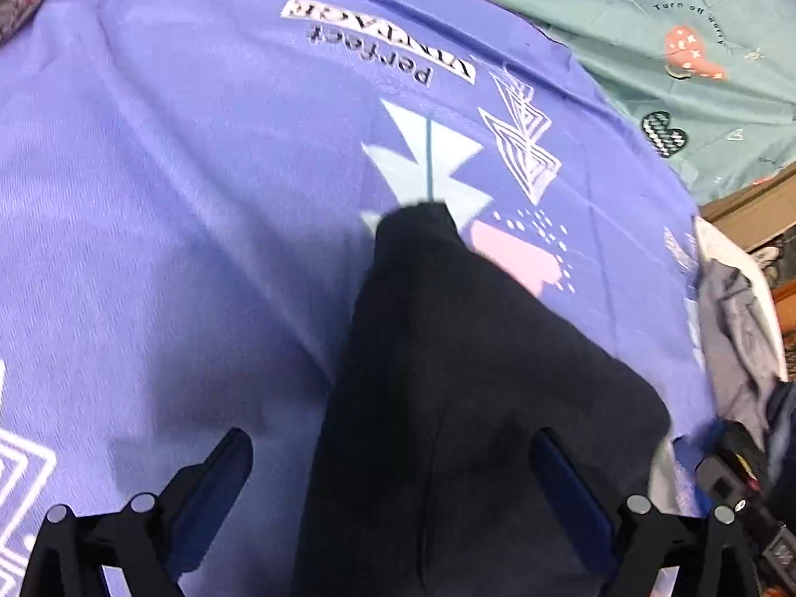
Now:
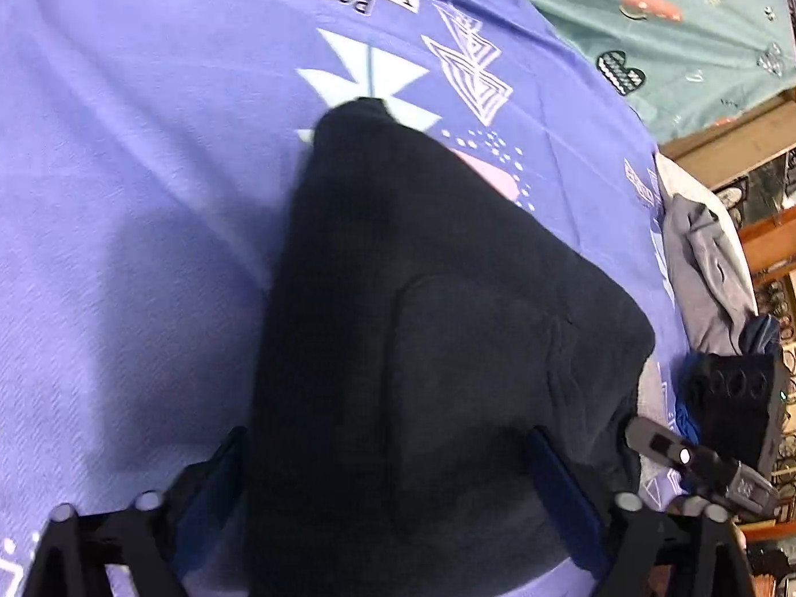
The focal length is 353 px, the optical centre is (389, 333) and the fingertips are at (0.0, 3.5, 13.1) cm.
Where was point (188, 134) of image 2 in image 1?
[259, 211]
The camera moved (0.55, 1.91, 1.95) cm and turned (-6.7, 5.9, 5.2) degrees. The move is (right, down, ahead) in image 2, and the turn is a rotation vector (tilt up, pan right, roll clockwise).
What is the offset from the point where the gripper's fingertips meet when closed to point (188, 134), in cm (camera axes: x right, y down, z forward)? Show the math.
Match in image 1: (259, 211)
Lens distortion: too large to triangulate
Depth by eye ≈ 11.9 cm
Right of the camera ≈ -8.9 cm
Down from the camera ≈ -8.8 cm
From the fingertips = (right, down, depth) − fingertips = (-8.9, -8.8, 11.9) − (0.0, 3.5, 13.1) = (-8.9, -12.3, -1.2) cm
Would the fingertips close on that exact spot? no
